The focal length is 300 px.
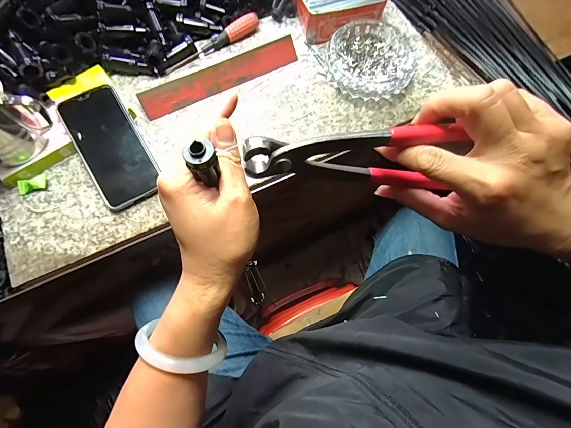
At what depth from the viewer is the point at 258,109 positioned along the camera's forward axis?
1.383 ft

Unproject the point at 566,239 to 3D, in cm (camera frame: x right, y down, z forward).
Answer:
(18.9, 1.7, 19.9)

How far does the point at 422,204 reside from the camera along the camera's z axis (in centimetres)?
22.5

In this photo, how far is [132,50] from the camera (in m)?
0.448

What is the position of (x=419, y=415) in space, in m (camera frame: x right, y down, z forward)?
(0.096, 0.144, 0.211)

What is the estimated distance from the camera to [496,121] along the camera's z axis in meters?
0.165

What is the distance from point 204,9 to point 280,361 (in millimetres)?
527

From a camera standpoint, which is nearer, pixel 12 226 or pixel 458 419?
pixel 458 419

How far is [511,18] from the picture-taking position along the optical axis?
0.471 metres

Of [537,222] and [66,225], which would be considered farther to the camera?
[66,225]

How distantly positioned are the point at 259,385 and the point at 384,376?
0.185 metres

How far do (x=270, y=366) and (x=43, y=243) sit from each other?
0.321 meters

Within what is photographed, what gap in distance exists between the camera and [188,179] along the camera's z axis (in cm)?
18.6

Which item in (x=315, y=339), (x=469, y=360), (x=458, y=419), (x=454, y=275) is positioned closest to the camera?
(x=458, y=419)

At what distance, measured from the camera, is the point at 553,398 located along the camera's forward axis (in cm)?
18.9

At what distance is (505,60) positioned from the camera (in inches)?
17.49

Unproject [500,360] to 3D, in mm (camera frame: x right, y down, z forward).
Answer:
(161, 110, 222)

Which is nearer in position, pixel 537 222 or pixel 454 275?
pixel 537 222

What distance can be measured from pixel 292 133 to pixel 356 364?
0.962 ft

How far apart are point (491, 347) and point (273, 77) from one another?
412 mm

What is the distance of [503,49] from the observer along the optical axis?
45.1 cm

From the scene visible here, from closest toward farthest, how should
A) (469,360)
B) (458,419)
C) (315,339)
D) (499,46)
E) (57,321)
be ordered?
(458,419) → (469,360) → (315,339) → (499,46) → (57,321)

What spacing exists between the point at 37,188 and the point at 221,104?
26.1 centimetres
